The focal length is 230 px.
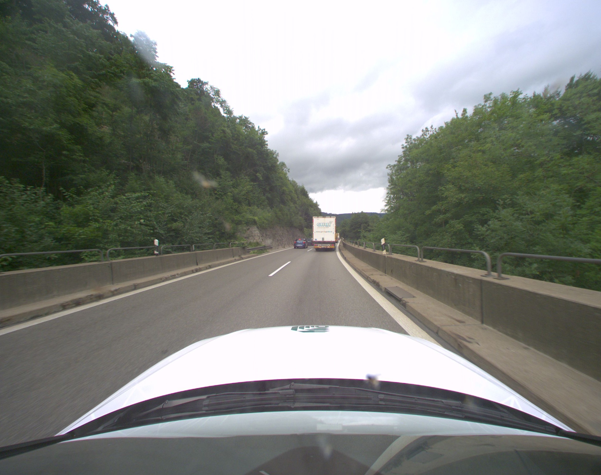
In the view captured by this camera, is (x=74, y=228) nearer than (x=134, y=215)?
Yes

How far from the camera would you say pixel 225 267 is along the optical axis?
41.5 ft

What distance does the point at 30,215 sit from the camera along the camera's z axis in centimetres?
979

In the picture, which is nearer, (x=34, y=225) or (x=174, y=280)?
(x=174, y=280)

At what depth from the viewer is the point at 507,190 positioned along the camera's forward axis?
12.4 metres

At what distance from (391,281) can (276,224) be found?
101ft

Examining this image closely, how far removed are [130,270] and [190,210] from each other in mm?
11234

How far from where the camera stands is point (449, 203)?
14312mm

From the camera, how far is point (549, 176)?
14.0 meters

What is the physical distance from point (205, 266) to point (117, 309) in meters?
6.74

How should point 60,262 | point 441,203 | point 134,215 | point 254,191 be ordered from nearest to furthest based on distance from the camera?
1. point 60,262
2. point 134,215
3. point 441,203
4. point 254,191

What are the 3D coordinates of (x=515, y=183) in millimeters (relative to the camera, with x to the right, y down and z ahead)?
(11811, -2933, 12317)

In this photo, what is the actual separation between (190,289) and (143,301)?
1.32 meters

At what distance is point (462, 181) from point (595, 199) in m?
5.23

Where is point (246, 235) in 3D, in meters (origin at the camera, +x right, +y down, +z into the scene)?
(-6.10, -0.20, 26.17)

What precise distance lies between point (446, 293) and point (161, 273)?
32.4 feet

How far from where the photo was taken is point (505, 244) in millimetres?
12072

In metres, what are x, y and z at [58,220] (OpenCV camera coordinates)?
(-13.21, -0.93, 12.98)

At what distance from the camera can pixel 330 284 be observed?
7.78 m

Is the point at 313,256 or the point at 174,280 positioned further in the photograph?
the point at 313,256

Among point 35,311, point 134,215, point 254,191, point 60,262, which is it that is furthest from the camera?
point 254,191

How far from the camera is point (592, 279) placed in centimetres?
998

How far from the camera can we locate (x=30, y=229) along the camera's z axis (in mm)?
9316
